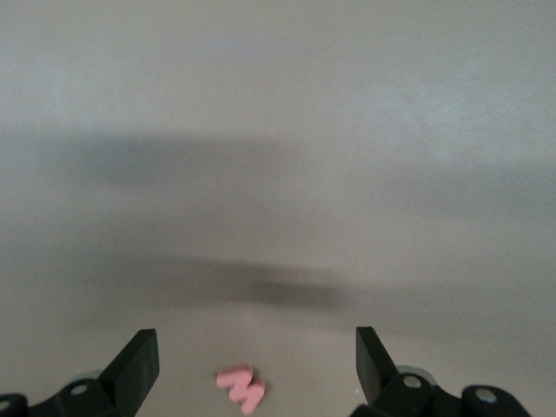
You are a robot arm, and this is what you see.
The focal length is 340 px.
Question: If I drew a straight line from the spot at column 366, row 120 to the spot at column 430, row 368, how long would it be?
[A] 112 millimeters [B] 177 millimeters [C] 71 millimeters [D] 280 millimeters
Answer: B

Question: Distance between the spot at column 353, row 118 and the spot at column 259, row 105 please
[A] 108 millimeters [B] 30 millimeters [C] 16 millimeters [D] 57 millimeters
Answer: D

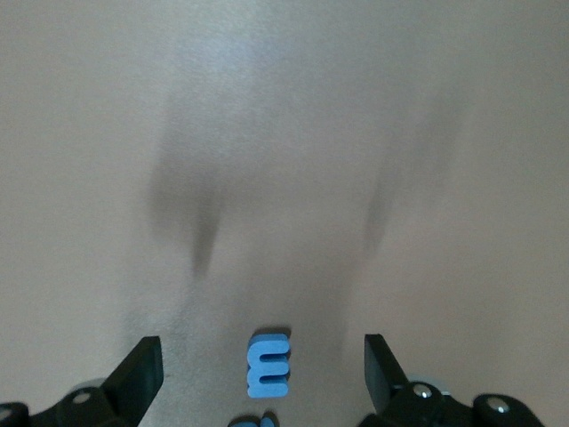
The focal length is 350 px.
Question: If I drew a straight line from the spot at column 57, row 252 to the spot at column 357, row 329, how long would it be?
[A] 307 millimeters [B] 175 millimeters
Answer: B

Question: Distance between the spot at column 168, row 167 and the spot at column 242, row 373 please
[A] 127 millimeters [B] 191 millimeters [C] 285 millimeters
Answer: A

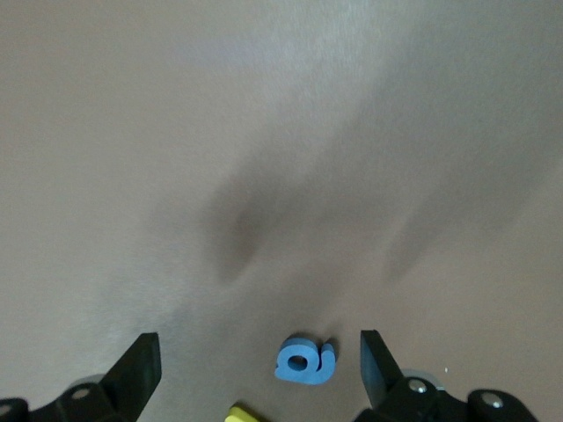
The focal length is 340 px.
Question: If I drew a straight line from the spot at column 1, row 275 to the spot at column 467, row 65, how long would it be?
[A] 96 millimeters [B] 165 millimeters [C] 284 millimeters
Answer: C

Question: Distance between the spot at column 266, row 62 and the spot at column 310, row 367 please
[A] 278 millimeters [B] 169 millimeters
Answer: B

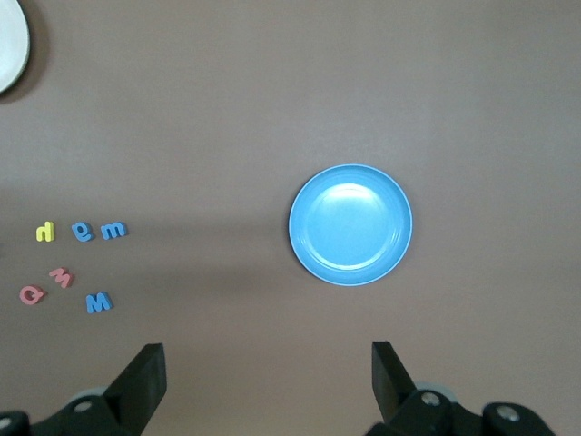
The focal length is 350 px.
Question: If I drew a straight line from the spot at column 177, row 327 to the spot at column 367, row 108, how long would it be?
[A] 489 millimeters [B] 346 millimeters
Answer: A

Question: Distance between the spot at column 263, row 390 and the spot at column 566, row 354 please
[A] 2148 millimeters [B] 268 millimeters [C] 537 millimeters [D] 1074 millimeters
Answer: C

